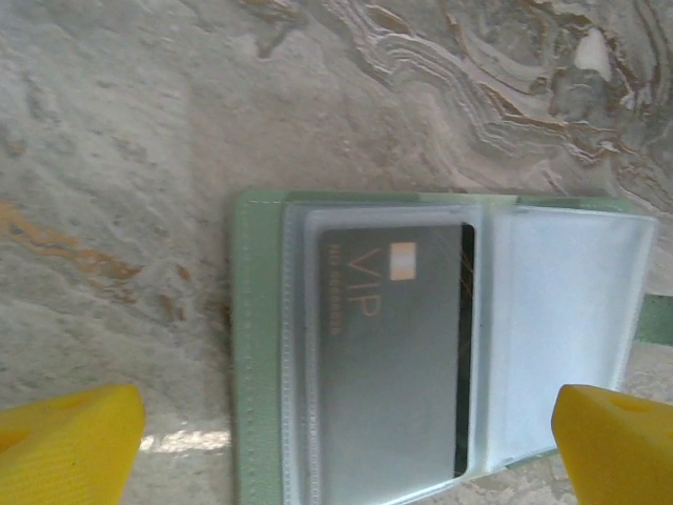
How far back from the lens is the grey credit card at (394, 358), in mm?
Roughly 126 millimeters from the viewpoint.
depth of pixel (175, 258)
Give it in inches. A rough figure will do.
I'd say 4 inches.
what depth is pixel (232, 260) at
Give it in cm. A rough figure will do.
About 11 centimeters from the camera.
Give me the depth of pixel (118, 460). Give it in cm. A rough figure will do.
9 centimeters, roughly.
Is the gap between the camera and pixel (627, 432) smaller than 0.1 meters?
yes
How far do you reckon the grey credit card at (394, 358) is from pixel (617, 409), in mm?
Around 62 millimeters.
